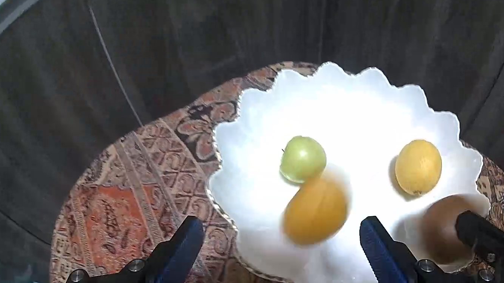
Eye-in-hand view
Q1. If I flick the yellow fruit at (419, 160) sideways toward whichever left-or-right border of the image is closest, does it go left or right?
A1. right

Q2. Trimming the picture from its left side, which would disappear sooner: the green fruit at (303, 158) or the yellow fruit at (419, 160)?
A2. the green fruit

